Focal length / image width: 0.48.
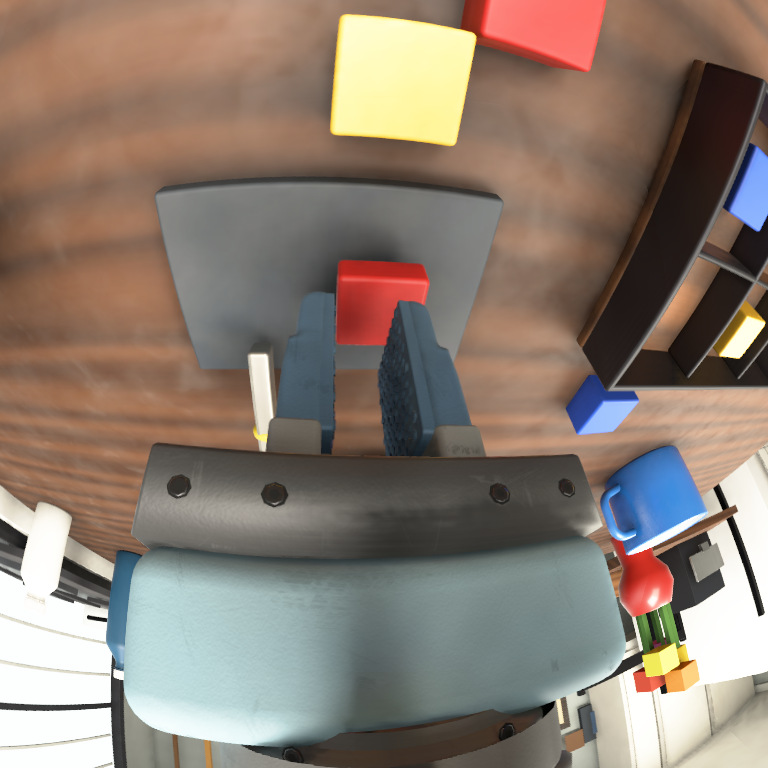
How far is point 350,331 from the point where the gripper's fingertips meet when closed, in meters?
0.017

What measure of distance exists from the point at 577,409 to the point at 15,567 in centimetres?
88.0

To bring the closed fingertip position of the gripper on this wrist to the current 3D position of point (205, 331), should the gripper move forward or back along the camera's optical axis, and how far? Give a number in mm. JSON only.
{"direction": "forward", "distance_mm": 33}

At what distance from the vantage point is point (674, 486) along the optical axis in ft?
1.040

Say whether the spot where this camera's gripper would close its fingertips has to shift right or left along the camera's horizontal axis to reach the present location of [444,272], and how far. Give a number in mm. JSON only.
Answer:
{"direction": "right", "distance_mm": 35}

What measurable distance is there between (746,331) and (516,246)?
19.1cm

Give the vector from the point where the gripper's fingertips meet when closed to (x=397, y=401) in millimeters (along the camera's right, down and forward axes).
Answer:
(13, 21, -22)

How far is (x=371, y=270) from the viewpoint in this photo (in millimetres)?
131

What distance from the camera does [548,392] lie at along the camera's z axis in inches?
9.62

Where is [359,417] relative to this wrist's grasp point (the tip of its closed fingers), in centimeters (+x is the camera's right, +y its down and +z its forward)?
(-0.7, 3.9, 11.4)

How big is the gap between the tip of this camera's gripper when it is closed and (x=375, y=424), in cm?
12.9

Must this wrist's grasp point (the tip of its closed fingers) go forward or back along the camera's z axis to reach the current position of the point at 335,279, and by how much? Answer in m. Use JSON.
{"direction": "forward", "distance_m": 0.021}

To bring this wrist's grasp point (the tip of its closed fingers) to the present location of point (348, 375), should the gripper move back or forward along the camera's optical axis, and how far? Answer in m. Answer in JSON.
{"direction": "forward", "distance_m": 0.082}

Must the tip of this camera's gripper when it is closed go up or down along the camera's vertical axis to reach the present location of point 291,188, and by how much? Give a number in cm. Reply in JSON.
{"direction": "up", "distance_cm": 5.5}

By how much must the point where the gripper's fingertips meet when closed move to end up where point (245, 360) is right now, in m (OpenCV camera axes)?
(-0.063, 0.004, 0.051)

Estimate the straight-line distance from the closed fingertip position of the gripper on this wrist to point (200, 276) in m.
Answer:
0.077

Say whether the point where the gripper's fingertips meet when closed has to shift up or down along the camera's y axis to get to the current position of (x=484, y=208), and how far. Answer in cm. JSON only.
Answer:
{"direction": "up", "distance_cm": 5.4}

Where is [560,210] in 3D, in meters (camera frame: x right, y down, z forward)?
(0.081, -0.079, 0.141)

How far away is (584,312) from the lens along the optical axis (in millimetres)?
190

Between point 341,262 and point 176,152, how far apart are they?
0.270ft
